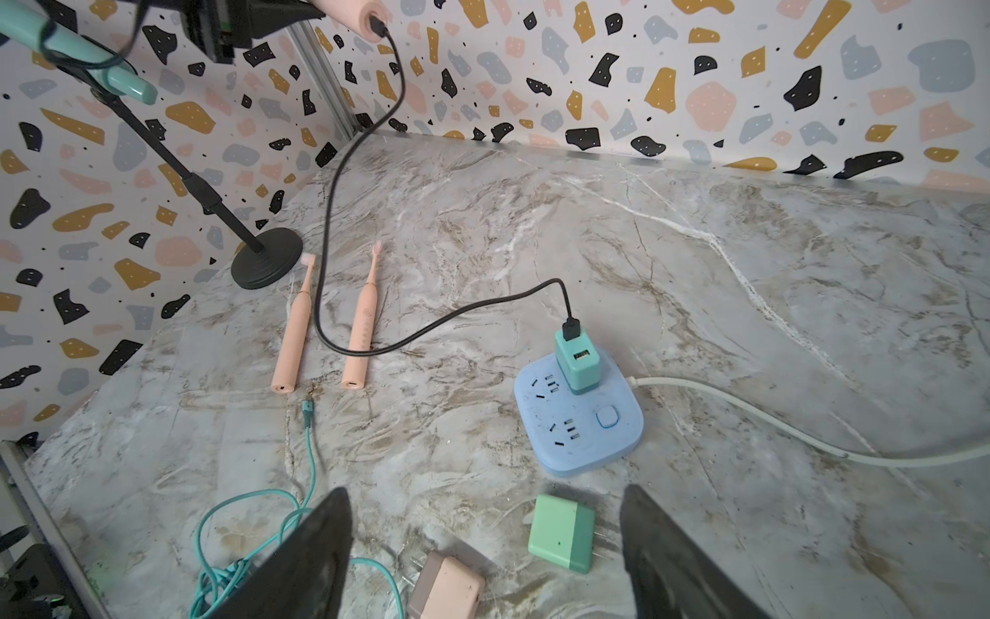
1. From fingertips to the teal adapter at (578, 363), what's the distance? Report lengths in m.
Roughly 0.193m
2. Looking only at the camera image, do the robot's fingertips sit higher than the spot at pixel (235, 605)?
Yes
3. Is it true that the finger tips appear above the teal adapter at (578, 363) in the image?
No
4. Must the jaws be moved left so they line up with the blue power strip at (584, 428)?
No
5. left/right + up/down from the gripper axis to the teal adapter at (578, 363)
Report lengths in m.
0.070m right, 0.072m down
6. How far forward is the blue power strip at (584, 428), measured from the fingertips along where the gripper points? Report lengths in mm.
Roughly 157mm
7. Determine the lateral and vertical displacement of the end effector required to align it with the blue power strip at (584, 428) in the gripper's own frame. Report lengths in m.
0.080m right, 0.127m down
